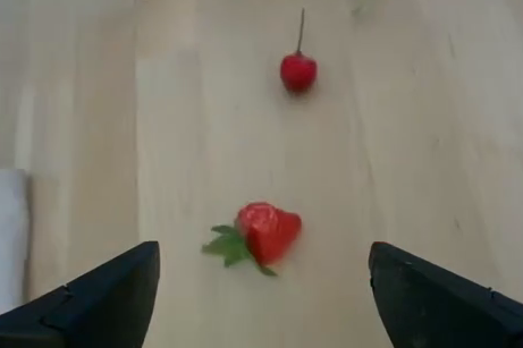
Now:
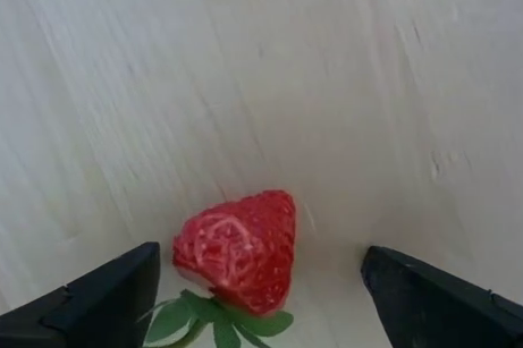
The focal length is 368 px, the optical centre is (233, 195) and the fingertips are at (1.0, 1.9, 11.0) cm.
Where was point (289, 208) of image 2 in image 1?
[301, 220]
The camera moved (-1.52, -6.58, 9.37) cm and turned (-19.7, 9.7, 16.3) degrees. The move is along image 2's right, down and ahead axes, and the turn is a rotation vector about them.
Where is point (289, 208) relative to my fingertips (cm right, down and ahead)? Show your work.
Match in image 1: (301, 220)
Lens distortion: small
Without the rotation = (301, 220) rotated by (19.7, -9.7, -16.3) degrees = (226, 81)
Parallax in y = 81 − 208 = -127 px
Pixels from centre = 81 − 195 = -114 px
Depth = (focal length × move down − pixels from centre × move ahead) / parallax = (368 × (-6.58) − (-114) × 9.37) / (-127) = (-2421.44 − (-1068.18)) / (-127) = -1353.26 / (-127) = 10.7 cm
Right of the camera = (x − centre x) × depth / focal length = (289 − 233) × 10.7 / 368 = 1.6 cm
Down from the camera = (y − centre y) × depth / focal length = (208 − 195) × 10.7 / 368 = 0.4 cm
Offset = (right, down, depth) − fingertips = (1.6, 0.4, 10.7) − (1.0, 1.9, 11.0) = (0.6, -1.5, -0.3) cm
Between the fingers? maybe
